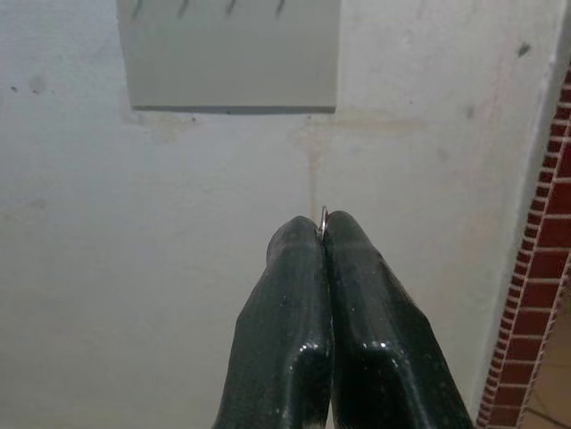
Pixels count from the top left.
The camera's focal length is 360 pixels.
Which is further off, the point at (407, 50) or the point at (532, 329)? Answer in JSON. Answer: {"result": "point at (532, 329)"}
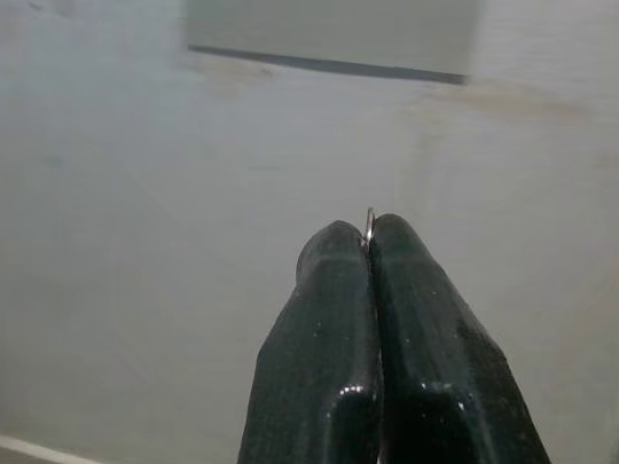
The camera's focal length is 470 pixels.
Which is further off, the point at (103, 18) or the point at (545, 7)? Answer in JSON. Answer: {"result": "point at (103, 18)"}
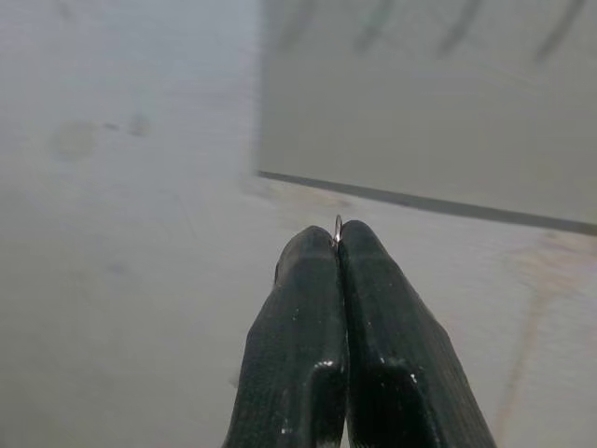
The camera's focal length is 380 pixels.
Which is further off, the point at (315, 137) or the point at (457, 105)? Answer in JSON. Answer: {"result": "point at (315, 137)"}
